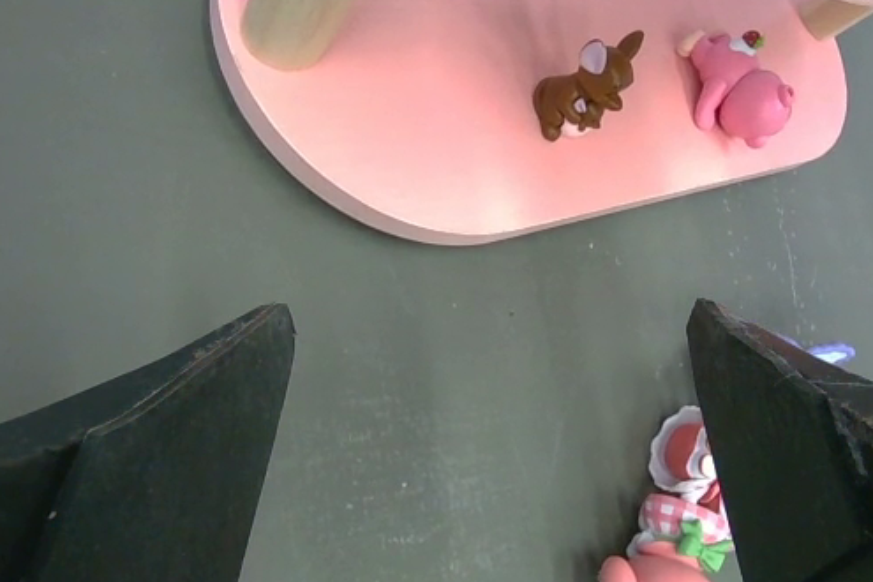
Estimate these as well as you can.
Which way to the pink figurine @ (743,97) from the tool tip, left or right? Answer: right
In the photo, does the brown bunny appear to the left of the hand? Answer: no
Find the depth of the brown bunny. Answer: 279 millimetres
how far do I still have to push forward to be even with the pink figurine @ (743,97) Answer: 188 millimetres
